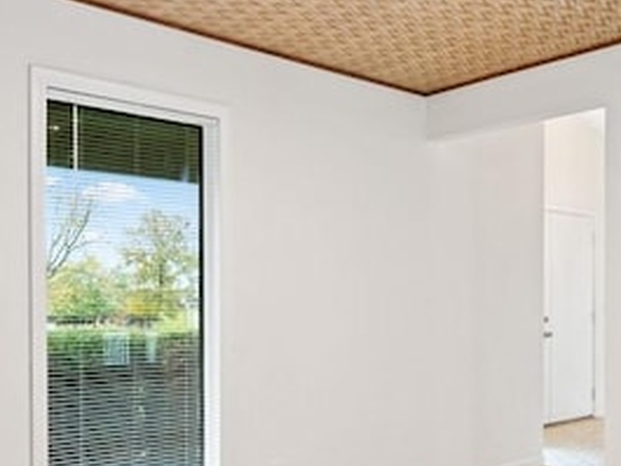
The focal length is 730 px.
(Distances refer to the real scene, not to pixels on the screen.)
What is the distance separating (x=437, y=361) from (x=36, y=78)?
2.99 meters

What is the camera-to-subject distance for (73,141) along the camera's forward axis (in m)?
3.24

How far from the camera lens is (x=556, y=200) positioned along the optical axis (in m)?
7.44

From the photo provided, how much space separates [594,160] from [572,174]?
495 millimetres

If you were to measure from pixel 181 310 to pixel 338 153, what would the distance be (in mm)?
1347

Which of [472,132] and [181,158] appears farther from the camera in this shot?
[472,132]

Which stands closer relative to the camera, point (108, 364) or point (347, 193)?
point (108, 364)

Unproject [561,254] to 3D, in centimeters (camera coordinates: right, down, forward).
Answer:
(248, 24, 748)

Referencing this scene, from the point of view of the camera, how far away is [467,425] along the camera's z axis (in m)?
4.91

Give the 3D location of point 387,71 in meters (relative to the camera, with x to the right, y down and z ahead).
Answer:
(0.43, -0.91, 4.36)

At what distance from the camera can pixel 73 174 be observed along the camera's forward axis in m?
3.22

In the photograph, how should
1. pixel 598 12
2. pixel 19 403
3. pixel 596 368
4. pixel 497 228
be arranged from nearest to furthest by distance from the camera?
1. pixel 19 403
2. pixel 598 12
3. pixel 497 228
4. pixel 596 368

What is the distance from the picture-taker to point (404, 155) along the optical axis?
4.68m

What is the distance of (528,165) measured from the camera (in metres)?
5.46

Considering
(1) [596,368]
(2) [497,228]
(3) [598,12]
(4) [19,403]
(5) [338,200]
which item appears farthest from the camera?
(1) [596,368]

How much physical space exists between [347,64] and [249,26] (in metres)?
0.78

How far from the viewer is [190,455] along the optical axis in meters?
3.56

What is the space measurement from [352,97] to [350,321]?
1.32m

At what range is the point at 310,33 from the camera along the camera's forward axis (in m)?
3.75

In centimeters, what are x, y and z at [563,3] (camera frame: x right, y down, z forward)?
(110, -99, 343)

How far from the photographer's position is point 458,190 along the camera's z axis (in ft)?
16.3

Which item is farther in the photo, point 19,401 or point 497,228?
point 497,228

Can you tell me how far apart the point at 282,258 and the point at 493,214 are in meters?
1.91
